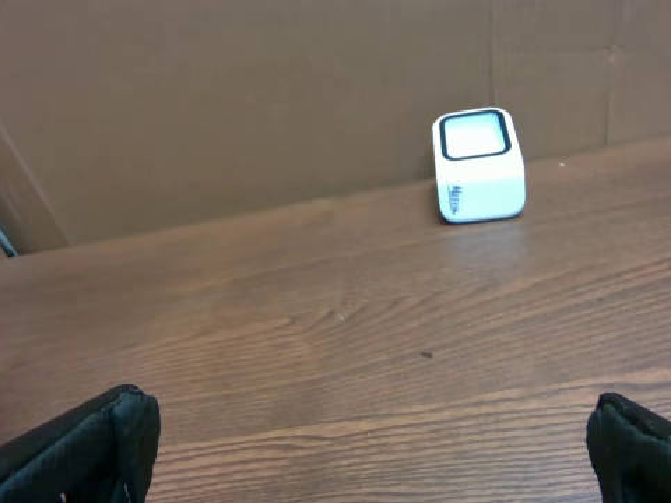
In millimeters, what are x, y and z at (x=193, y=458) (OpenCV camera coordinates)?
(-92, 136, 303)

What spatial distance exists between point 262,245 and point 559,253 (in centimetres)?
32.8

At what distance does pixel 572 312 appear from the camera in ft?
1.094

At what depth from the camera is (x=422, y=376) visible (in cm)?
31.6

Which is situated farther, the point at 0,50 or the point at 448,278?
the point at 0,50

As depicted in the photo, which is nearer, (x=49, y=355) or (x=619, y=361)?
(x=619, y=361)

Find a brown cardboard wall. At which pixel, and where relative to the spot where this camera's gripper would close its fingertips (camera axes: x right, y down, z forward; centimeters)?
(200, 97), offset (-17.9, -23.3, 50.3)

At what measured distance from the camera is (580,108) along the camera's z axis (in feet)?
1.825

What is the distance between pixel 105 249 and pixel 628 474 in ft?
2.218

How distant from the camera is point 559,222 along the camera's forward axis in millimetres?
442

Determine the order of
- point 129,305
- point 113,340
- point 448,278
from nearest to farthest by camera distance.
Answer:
point 448,278
point 113,340
point 129,305

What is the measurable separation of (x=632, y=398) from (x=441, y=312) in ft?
0.488

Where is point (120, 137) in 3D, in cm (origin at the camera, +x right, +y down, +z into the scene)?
(-29.0, -15.5, 63.8)

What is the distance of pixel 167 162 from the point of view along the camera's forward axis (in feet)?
2.134

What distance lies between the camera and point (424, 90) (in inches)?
22.19

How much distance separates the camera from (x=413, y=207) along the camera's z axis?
21.51 inches

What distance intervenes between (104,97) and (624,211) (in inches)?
25.07

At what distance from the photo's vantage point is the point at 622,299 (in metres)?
0.332
